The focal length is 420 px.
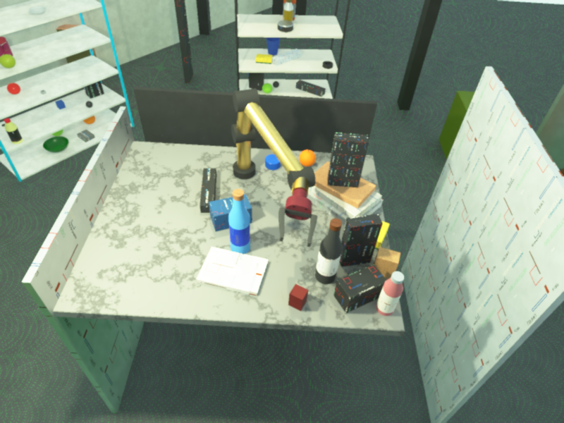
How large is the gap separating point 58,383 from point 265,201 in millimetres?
1153

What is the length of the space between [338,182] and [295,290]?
0.424 metres

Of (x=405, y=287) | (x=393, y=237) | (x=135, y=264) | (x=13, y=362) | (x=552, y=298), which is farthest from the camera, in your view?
(x=393, y=237)

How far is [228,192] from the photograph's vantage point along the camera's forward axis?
1463 mm

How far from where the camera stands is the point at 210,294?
1.174 meters

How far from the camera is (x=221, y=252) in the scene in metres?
1.261

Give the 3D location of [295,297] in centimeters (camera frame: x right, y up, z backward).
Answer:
(3.6, -22.7, -111.6)

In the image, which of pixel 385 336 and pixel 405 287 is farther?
pixel 405 287

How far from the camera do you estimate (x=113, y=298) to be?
3.776 feet

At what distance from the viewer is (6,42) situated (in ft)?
7.405

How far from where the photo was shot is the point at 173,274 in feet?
3.985

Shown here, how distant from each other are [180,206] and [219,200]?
16.1 cm

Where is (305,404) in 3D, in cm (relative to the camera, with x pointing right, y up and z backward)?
(9.5, -77.7, -169.6)

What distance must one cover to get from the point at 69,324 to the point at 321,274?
2.420 ft

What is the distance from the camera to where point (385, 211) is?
2.481 metres

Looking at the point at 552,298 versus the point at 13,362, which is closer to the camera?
the point at 552,298

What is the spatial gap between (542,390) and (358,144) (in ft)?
4.562

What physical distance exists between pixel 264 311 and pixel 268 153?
2.267 ft

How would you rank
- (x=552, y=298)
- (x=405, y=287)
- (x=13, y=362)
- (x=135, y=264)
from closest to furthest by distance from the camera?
(x=552, y=298), (x=135, y=264), (x=13, y=362), (x=405, y=287)

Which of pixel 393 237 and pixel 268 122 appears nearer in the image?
pixel 268 122

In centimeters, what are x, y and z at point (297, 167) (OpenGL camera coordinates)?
(4.5, 13.1, -125.1)

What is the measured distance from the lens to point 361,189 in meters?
1.388

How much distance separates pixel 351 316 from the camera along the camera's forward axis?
3.756ft
